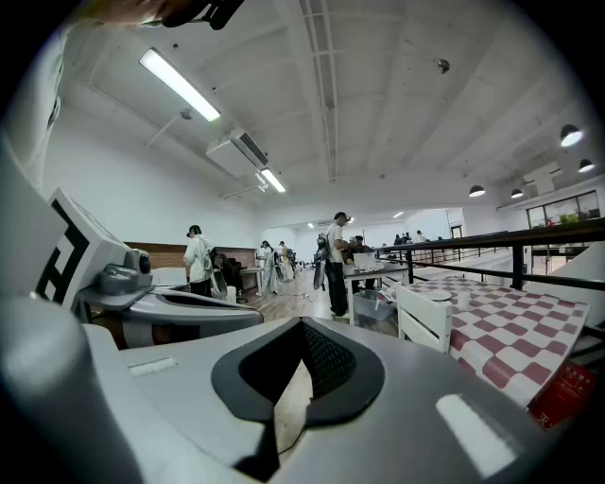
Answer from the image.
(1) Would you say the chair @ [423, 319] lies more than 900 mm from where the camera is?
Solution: no
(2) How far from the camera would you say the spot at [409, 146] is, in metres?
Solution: The spot at [409, 146] is at a depth of 2.748 m.
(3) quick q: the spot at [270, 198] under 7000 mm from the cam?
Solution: yes
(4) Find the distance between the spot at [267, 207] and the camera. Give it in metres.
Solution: In this image, the depth of the spot at [267, 207] is roughly 4.878 m.
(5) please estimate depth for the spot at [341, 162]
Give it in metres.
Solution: The camera sees the spot at [341, 162] at a depth of 3.583 m.
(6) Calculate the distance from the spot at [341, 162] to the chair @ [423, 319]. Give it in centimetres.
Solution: Between the spot at [341, 162] and the chair @ [423, 319], the distance is 417.0 cm.
